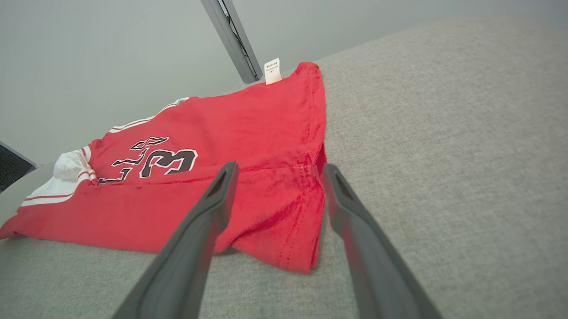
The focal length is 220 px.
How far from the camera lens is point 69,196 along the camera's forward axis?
0.249 meters

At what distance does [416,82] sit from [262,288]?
8.61 inches

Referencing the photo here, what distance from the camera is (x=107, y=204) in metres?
0.216

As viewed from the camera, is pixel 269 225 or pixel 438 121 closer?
pixel 269 225

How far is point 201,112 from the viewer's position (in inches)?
11.08

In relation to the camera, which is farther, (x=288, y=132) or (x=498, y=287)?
(x=288, y=132)

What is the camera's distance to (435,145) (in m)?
0.152

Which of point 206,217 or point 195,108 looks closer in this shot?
point 206,217

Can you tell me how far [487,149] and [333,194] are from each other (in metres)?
0.127

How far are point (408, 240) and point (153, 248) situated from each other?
0.585ft

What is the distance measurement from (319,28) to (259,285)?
57.8 cm

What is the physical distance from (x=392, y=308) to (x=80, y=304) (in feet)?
0.755

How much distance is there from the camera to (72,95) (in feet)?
2.103

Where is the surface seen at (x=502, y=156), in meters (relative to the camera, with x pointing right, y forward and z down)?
(0.140, 0.131, 0.000)

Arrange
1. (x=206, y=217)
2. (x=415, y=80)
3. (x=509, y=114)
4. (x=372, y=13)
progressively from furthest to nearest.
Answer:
(x=372, y=13)
(x=415, y=80)
(x=509, y=114)
(x=206, y=217)

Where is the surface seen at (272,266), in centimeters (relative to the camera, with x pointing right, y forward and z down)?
(-0.6, 13.3, 6.9)

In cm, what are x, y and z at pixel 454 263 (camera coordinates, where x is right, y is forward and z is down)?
(8.7, 10.6, 5.5)

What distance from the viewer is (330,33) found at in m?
0.543

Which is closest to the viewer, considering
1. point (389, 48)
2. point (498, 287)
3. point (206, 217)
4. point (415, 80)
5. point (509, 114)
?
point (206, 217)

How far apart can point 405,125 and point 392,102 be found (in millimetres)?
33

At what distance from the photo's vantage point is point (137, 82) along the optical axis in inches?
24.41

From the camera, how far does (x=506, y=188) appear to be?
0.119 meters

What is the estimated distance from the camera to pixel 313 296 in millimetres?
116
